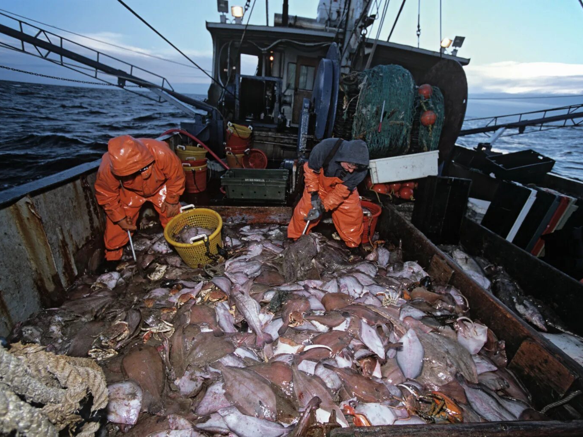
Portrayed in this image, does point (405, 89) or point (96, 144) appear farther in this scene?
point (96, 144)

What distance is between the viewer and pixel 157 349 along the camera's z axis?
7.91ft

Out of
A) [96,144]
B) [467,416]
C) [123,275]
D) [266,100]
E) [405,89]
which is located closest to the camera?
[467,416]

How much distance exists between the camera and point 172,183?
393cm

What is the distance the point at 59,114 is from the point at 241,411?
32.7 meters

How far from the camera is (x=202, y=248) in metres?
3.38

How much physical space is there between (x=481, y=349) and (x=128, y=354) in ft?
11.0

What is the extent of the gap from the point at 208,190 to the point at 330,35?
9.03 metres

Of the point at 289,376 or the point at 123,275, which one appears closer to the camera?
the point at 289,376

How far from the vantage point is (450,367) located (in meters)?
2.23

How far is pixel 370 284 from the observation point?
10.2 ft

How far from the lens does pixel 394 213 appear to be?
4.51 meters

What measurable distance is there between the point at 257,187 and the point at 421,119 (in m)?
3.74

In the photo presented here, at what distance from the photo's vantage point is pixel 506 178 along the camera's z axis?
6000 mm

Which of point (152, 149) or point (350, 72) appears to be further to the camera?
point (350, 72)

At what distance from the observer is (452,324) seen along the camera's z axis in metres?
2.63

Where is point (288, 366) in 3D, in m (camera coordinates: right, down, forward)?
(-0.02, 1.24, 2.18)

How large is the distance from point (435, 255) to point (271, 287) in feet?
7.24

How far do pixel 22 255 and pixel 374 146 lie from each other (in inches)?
221

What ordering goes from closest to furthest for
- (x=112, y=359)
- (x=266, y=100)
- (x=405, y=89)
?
1. (x=112, y=359)
2. (x=405, y=89)
3. (x=266, y=100)

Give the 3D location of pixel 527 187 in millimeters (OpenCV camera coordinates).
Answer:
(4252, -565, 4457)

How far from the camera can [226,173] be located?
512 centimetres

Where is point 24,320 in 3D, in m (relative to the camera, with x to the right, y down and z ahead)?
(-2.58, 0.99, 2.64)
